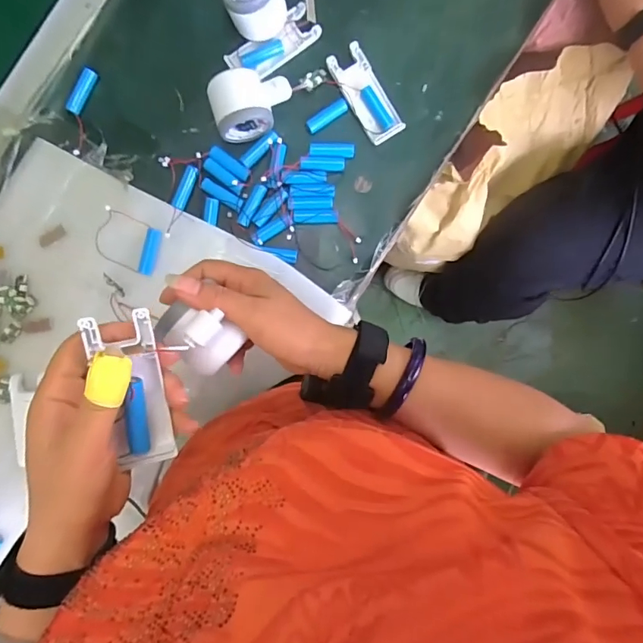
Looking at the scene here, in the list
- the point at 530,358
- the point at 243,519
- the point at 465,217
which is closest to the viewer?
the point at 243,519

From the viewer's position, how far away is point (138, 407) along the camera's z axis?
0.949ft

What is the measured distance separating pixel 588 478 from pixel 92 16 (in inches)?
24.66

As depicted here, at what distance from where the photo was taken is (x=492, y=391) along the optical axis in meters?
0.33

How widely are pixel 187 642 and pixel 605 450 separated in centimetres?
23.7

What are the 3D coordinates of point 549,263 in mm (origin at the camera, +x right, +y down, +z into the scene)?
(370, -94, 744)

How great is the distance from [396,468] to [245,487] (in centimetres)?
8.1

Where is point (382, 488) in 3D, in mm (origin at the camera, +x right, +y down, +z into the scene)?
(29, 80, 219)

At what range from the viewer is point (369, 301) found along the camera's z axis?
124.1 centimetres

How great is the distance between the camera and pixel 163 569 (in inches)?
9.29

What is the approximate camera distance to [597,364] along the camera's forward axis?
126.1cm

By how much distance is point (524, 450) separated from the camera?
12.37 inches

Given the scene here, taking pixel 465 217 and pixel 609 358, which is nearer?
pixel 465 217

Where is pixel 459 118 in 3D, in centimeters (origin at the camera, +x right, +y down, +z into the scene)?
(15.3, -22.6, 51.1)

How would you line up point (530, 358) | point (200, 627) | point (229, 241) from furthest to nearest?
point (530, 358), point (229, 241), point (200, 627)

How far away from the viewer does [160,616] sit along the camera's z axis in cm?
21.8

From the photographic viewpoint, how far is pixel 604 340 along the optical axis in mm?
1252

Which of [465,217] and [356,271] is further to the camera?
[465,217]

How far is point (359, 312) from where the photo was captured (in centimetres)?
124.8

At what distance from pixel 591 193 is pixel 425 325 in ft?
1.95

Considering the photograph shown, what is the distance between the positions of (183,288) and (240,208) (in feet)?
0.74

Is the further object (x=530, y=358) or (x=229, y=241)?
(x=530, y=358)

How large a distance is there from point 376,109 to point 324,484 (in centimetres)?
42.2
